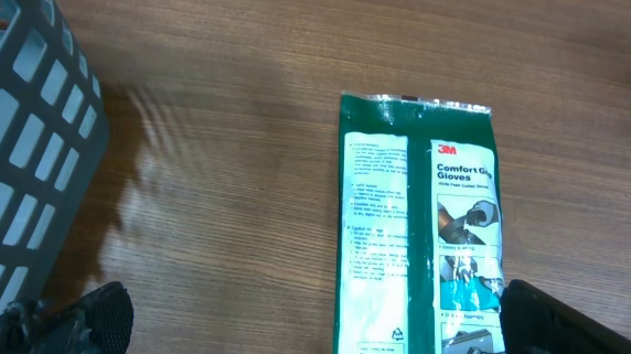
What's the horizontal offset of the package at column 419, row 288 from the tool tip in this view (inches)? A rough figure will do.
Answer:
right 3 in
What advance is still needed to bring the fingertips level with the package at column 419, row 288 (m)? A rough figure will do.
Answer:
0.12 m
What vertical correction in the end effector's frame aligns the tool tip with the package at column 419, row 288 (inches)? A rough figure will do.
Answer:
down 4 in
